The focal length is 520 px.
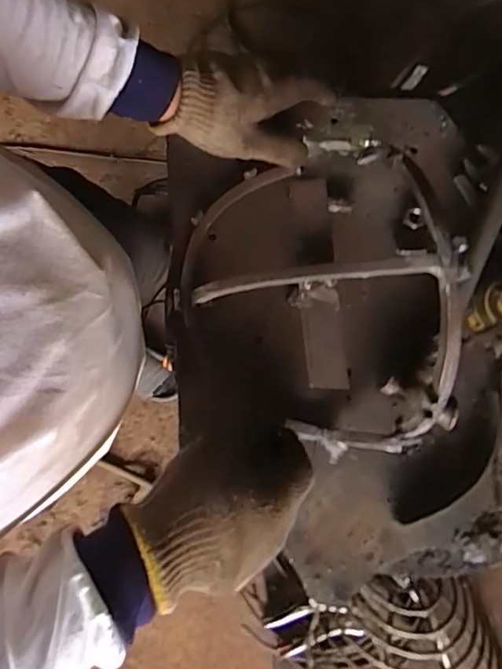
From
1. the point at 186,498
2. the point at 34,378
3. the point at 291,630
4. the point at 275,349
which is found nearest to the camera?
the point at 34,378

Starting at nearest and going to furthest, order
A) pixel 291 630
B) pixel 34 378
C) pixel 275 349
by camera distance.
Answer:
pixel 34 378, pixel 275 349, pixel 291 630

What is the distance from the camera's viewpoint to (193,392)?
1.468 feet

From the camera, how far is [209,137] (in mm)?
400

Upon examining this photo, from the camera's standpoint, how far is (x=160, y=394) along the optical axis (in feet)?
4.00

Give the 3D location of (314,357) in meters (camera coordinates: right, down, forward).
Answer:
(0.041, 0.009, 0.372)

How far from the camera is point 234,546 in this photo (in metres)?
0.37

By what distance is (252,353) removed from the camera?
456 millimetres

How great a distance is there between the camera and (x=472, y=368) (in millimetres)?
470

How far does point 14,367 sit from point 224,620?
43.36 inches

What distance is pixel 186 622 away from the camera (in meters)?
1.22

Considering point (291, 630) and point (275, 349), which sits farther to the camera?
point (291, 630)

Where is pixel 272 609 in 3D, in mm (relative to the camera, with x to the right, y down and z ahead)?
(20, 328, 745)

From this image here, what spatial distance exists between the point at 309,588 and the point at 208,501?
0.457ft

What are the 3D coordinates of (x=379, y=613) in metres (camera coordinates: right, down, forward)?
(0.138, 0.298, 0.682)

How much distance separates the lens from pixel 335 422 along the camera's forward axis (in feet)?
1.50

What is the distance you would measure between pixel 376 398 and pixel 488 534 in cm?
12.7

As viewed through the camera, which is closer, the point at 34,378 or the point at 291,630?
the point at 34,378

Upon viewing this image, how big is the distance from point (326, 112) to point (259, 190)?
10.0cm

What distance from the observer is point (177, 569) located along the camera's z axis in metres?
0.36

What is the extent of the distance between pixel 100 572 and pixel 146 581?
0.03m

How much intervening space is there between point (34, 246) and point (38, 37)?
15.7 centimetres

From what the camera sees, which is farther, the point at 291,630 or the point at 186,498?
the point at 291,630
